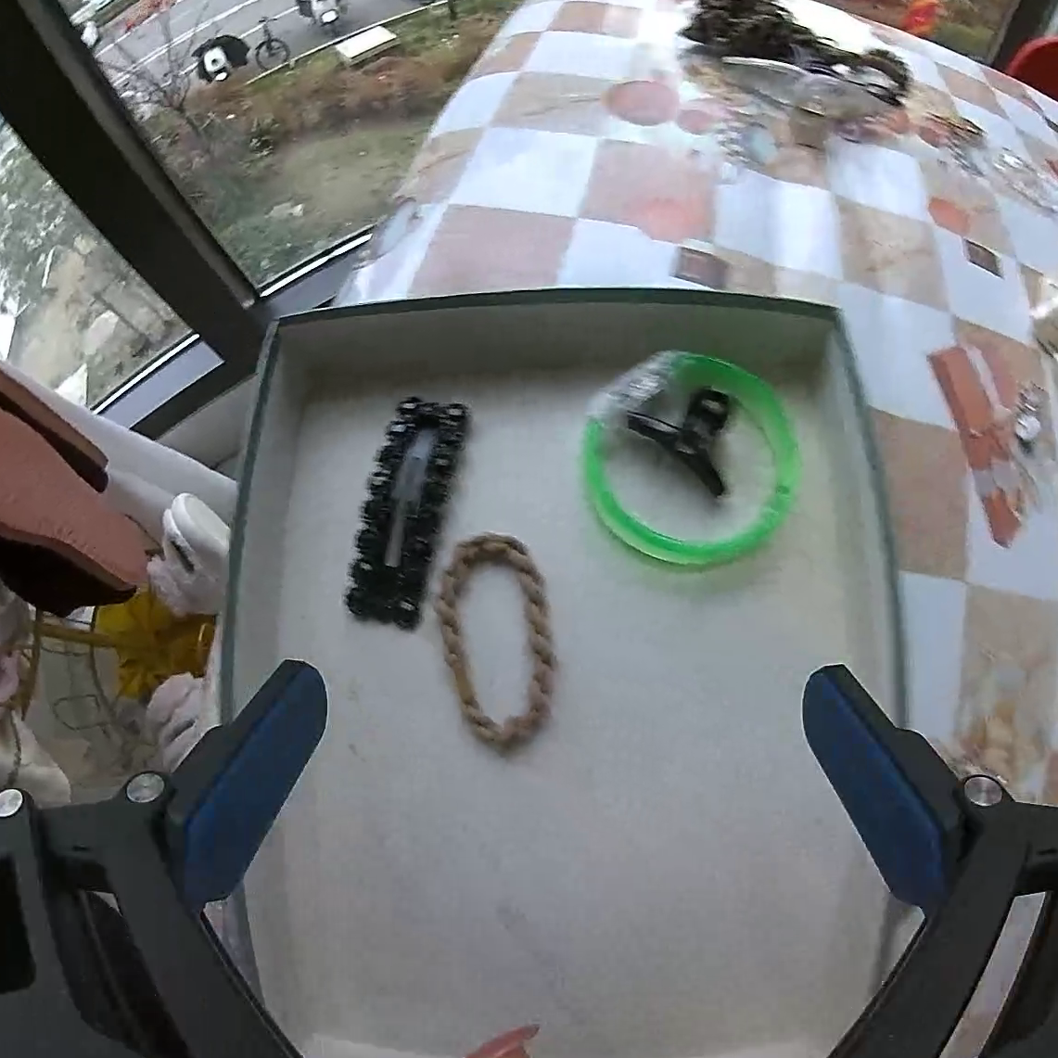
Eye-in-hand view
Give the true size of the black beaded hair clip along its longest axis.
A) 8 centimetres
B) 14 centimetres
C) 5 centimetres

A)

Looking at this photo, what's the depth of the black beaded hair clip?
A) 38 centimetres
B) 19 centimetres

B)

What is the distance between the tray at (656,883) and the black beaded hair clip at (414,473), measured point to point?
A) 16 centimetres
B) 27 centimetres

A)

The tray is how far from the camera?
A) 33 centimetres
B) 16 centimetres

B)

